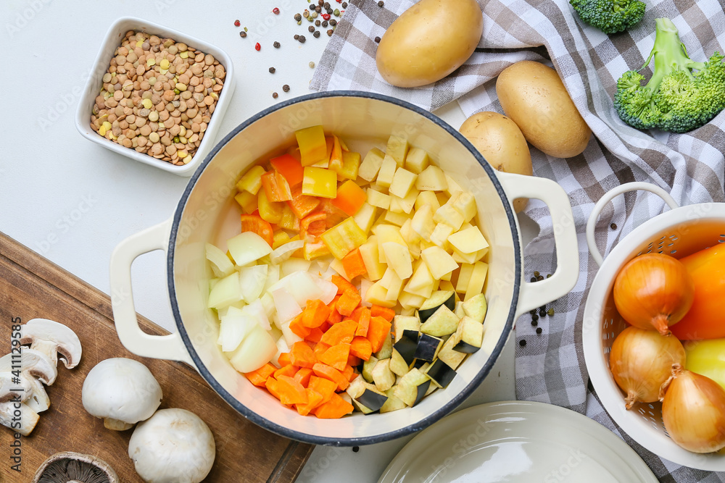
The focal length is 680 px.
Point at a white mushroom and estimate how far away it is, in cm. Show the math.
Location: (121, 392)
Opposite edges: (83, 389), (161, 397)
Span in pixels = sqrt((161 - 83)^2 + (397 - 389)^2) = 78 px
Real span: about 5.4 cm
Distance = focal length * real span / span in pixels = 680 * 5.4 / 78 = 47.1 cm
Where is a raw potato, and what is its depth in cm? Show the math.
Location: (500, 145)
Opposite edges: (476, 114), (528, 201)
Span in pixels = sqrt((528 - 476)^2 + (201 - 114)^2) = 101 px
Real span: about 7.4 cm
Distance = focal length * real span / span in pixels = 680 * 7.4 / 101 = 49.8 cm
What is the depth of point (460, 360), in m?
0.457
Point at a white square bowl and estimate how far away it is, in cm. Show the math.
Location: (103, 67)
Opposite edges: (94, 61), (217, 127)
Span in pixels = sqrt((217 - 94)^2 + (127 - 61)^2) = 140 px
Real span: about 10.5 cm
Distance = focal length * real span / span in pixels = 680 * 10.5 / 140 = 51.0 cm
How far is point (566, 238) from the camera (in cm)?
41.4
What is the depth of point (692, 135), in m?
0.499
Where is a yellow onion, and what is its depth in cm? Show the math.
Location: (644, 363)
Opposite edges: (624, 405), (659, 333)
Span in pixels = sqrt((659 - 624)^2 + (405 - 333)^2) = 80 px
Real span: about 5.2 cm
Distance = focal length * real span / span in pixels = 680 * 5.2 / 80 = 44.2 cm
